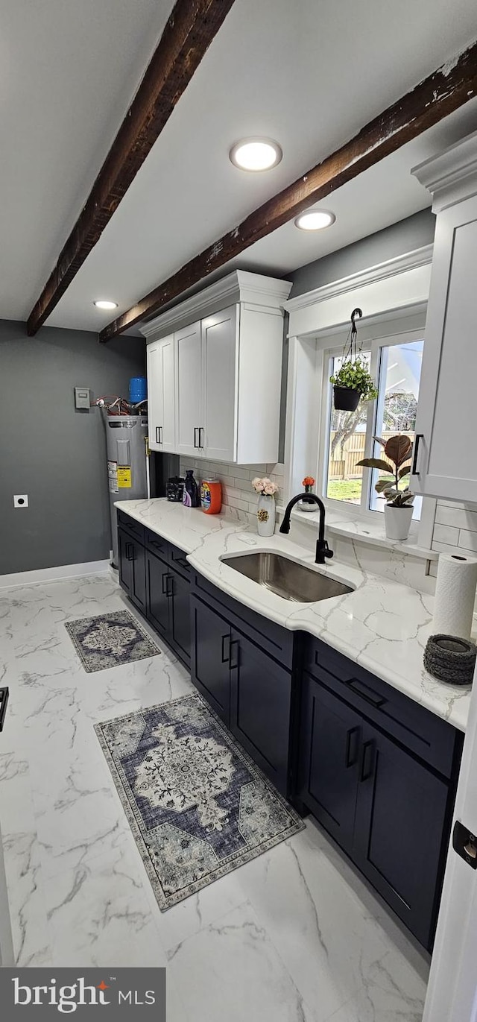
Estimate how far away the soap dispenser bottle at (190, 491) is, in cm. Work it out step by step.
Edges: (191, 469), (191, 507)
Real size ≈ 30.5 cm
Size in the image = 507 - 469 = 38 px
Focal length ≈ 450 px
Depth = focal length · real size / size in the image = 450 · 30.5 / 38 = 361.2 cm
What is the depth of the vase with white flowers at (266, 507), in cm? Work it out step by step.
Edges: (263, 477), (270, 536)
Real size ≈ 35.7 cm
Size in the image = √((270 - 263)² + (536 - 477)²) = 59 px
Depth = focal length · real size / size in the image = 450 · 35.7 / 59 = 272.3 cm
